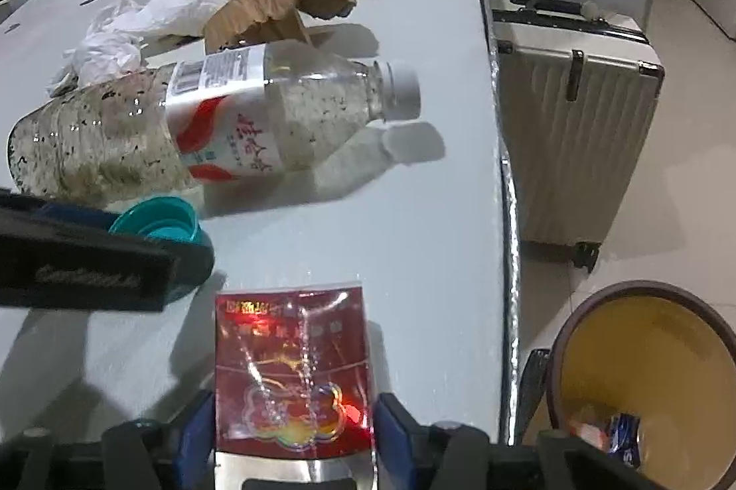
Input: Hey, how wide's the red snack packet?
Output: 4.3cm
Input: So how far away from us is the red snack packet in this picture?
Output: 13.8cm
